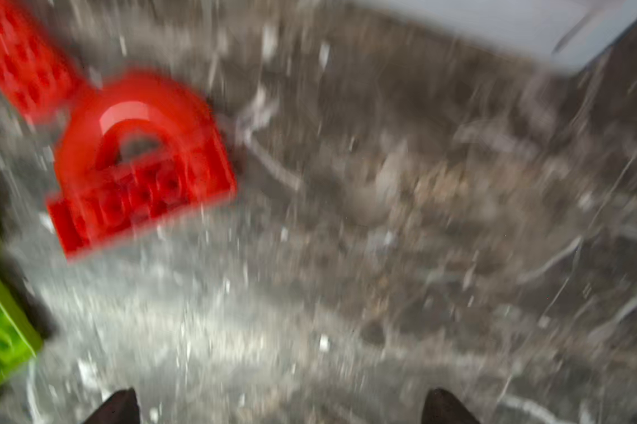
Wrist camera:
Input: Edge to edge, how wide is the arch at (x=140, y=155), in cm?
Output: 8.7 cm
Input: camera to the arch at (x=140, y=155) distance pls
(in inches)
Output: 8.4 in
